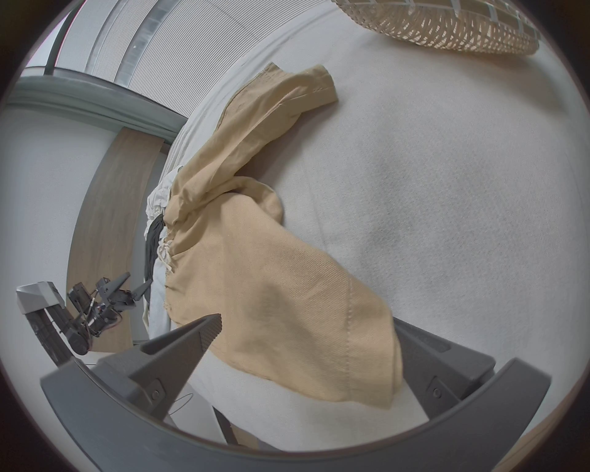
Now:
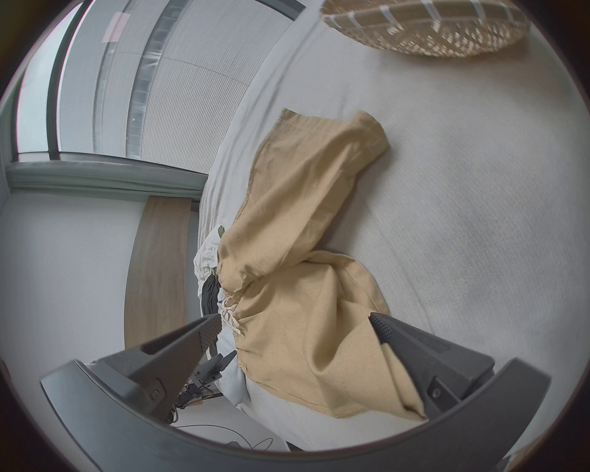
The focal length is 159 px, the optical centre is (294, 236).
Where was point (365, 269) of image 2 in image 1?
[279, 200]
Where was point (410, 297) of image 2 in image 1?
[314, 232]
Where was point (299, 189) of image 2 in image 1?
[247, 122]
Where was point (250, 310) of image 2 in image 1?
[183, 245]
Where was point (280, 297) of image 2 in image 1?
[210, 231]
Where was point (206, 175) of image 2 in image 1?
[185, 118]
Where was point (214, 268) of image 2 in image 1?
[165, 208]
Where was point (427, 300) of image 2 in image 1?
[329, 237]
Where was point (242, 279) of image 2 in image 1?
[179, 206]
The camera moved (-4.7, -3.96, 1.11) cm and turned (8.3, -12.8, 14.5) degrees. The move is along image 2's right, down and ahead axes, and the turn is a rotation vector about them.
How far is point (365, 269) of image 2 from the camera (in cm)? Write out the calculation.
In image 1: (279, 200)
Lens distortion: small
With the camera's turn undone = (279, 200) rotated by (-8.3, 12.8, -14.5) degrees = (309, 224)
Disparity in x = 309 - 365 = -56 px
Pixels from centre = 309 - 294 = 15 px
Depth = (focal length × move right - pixels from centre × move ahead) / disparity = (159 × (-4.7) - 15 × 1.11) / (-56) = (-747.3 - 16.65) / (-56) = -763.95 / (-56) = 13.6 cm
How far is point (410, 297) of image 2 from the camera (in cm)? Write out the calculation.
In image 1: (314, 232)
Lens distortion: too large to triangulate
Depth by eye ≈ 9.9 cm
